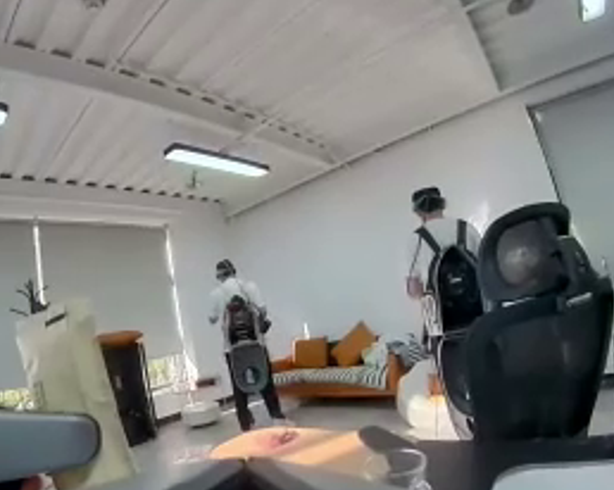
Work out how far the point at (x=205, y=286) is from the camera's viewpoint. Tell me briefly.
Approximately 4.64 m.
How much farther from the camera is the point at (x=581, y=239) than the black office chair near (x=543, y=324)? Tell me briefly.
By about 2.32 m.
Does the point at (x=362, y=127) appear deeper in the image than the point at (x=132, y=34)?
yes
